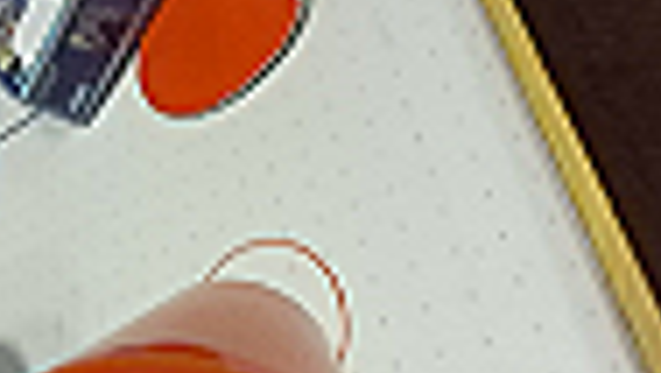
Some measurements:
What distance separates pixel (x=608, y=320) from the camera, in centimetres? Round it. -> approx. 32 centimetres
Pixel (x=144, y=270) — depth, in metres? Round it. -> approx. 0.48 metres
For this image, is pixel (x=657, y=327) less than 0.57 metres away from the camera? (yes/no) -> yes
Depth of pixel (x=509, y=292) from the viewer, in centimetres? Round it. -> approx. 34 centimetres
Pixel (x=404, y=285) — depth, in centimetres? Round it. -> approx. 37 centimetres
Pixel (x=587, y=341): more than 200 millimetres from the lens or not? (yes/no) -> yes
